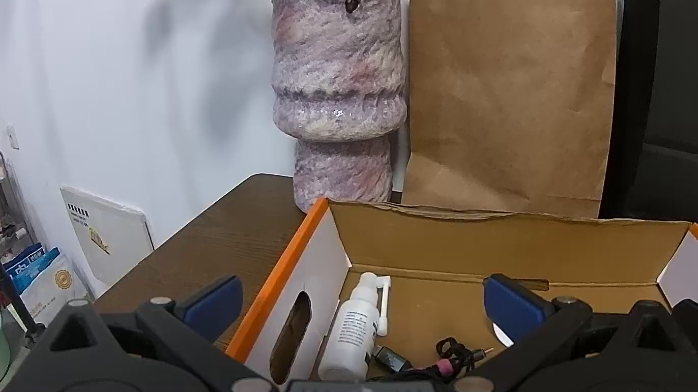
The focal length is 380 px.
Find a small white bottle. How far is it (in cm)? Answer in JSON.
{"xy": [345, 361], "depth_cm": 20.2}
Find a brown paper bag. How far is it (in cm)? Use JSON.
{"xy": [512, 47], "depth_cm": 31.1}
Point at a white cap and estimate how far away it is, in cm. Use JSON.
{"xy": [367, 285], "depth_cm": 27.2}
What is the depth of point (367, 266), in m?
0.316
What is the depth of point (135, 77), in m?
0.564
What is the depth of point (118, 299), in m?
0.275
